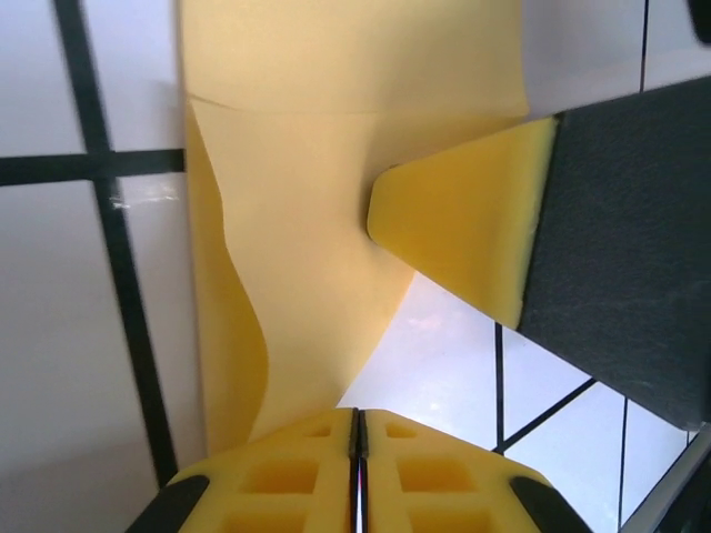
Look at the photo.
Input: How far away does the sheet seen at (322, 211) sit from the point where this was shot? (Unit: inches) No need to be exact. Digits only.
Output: 4
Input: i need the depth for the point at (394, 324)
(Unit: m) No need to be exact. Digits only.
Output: 0.11
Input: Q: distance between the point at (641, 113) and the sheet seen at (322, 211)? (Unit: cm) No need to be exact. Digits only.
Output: 6
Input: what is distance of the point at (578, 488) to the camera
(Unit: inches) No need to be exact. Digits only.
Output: 7
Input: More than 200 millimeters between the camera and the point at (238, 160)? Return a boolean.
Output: false
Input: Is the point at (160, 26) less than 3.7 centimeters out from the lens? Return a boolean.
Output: false
